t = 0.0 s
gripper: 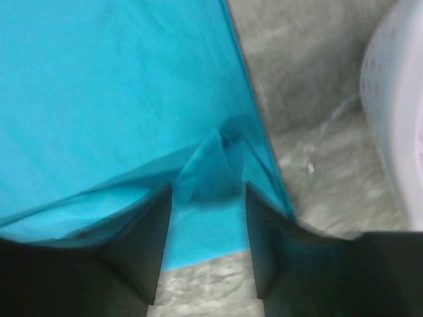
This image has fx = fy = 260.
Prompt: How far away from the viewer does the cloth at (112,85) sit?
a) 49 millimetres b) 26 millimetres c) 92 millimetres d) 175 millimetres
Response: d

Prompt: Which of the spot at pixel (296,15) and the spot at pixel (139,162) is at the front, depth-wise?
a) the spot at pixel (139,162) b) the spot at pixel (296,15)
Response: b

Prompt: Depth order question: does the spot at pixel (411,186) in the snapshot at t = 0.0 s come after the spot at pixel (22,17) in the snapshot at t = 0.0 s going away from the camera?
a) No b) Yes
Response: a

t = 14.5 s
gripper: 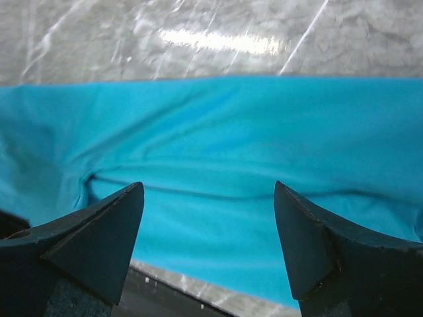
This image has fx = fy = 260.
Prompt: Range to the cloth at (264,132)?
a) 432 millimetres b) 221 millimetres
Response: b

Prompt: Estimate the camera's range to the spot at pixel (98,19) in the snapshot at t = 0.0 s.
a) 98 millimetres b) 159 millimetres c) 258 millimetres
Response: b

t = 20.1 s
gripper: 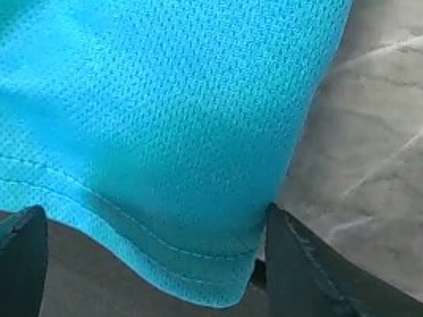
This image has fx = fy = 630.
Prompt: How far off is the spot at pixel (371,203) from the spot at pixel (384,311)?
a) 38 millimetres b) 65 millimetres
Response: b

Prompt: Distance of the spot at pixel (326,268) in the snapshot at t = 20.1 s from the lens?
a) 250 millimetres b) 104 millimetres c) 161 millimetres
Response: b

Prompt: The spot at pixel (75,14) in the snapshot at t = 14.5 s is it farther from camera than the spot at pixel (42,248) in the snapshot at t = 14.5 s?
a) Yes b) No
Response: a

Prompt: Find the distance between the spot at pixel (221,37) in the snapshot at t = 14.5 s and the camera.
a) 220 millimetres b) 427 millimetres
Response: a

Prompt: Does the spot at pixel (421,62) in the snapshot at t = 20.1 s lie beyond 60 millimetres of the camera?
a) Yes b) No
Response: a

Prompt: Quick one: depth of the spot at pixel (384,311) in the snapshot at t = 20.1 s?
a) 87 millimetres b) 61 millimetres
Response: a

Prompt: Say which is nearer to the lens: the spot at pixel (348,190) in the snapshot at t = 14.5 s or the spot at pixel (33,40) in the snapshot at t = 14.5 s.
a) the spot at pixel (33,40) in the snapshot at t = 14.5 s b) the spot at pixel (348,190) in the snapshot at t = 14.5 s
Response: b

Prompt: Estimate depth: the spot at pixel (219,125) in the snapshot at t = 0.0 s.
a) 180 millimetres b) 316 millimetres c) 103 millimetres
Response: a

